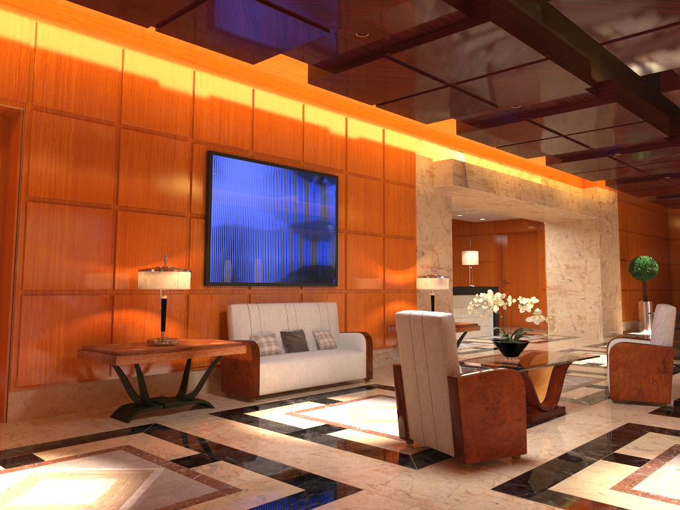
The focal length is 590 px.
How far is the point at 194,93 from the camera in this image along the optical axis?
248 inches

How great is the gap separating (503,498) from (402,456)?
0.90 m

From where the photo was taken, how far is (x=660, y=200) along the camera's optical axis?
1459 centimetres

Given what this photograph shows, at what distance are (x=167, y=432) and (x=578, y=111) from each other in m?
5.88

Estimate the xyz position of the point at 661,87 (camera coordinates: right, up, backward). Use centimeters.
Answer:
(357, 159, -653)

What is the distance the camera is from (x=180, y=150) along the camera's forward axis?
6.13 meters

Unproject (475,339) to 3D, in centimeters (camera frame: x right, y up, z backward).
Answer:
(292, -234, -1272)

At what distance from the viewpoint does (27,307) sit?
4.97 metres

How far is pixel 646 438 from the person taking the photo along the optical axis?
4428 millimetres

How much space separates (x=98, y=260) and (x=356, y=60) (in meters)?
3.11

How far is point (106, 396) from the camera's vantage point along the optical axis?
17.9 ft

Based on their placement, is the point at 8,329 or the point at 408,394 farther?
the point at 8,329

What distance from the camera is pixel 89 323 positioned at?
5344mm

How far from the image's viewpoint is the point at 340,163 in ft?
25.9

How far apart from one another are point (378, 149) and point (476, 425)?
5.40 meters

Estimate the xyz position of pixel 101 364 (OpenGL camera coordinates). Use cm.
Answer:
(-219, -122, -539)

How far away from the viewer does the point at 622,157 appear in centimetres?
977

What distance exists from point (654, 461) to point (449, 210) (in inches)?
247

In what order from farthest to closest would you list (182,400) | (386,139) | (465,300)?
(465,300) > (386,139) > (182,400)

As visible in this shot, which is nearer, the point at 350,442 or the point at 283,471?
the point at 283,471

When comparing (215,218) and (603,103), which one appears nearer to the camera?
(215,218)

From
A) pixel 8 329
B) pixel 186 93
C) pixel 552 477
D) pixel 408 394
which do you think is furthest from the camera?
pixel 186 93

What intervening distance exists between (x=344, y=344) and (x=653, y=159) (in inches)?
252
